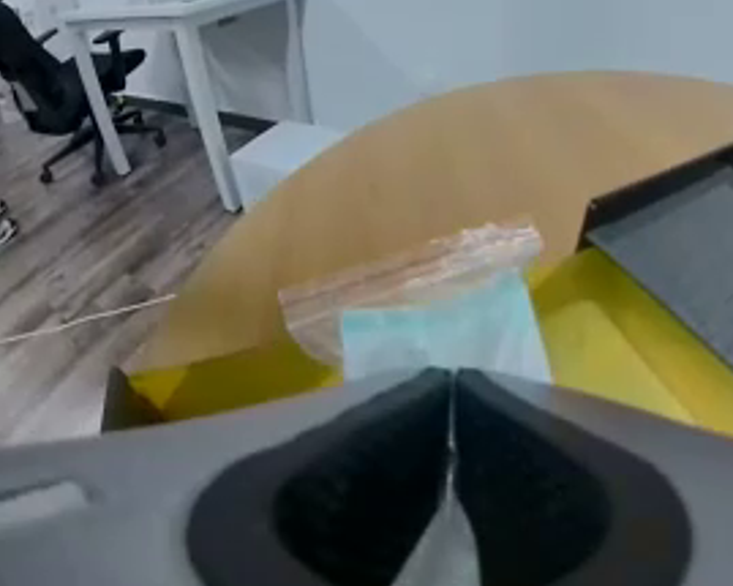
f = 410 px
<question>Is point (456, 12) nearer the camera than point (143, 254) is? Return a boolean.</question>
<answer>true</answer>
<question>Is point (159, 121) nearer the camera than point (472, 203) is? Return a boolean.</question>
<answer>false</answer>
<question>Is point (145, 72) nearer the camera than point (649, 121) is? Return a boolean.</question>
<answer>false</answer>
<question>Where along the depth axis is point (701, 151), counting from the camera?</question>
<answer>Roughly 33.0 cm from the viewpoint.</answer>
